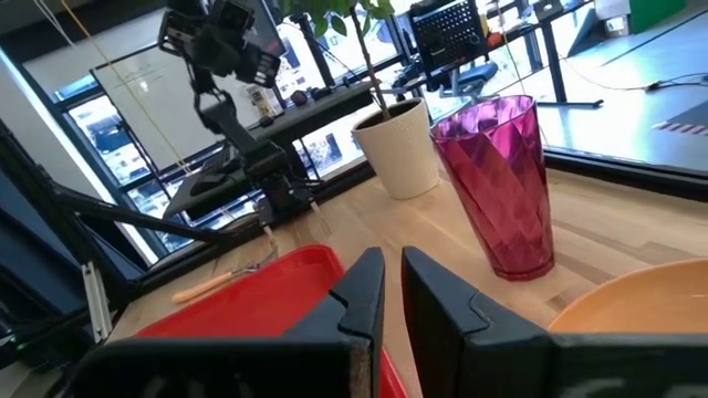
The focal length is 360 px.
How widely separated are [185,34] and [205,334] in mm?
415

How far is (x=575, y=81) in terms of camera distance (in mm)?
3488

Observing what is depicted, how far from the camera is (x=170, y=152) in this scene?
3.24 meters

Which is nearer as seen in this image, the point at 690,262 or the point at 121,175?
the point at 690,262

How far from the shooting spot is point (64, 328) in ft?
2.37

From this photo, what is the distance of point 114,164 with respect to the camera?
3.30 meters

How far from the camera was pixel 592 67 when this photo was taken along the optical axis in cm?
357.5

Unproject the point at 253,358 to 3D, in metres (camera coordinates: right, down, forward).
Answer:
(-0.010, 0.015, 0.035)

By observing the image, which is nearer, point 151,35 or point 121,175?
point 151,35

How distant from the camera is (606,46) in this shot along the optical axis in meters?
3.89

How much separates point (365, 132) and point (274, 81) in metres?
0.19

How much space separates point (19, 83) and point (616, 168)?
4.02m

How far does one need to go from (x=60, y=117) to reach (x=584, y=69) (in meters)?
4.96

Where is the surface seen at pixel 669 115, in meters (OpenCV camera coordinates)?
(1.934, -0.526, 2.231)

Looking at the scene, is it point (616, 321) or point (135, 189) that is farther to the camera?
point (135, 189)

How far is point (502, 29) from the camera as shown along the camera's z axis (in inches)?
92.78

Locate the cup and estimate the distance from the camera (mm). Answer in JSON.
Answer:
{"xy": [499, 181], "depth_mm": 294}

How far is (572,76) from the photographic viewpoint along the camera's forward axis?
3.60 metres
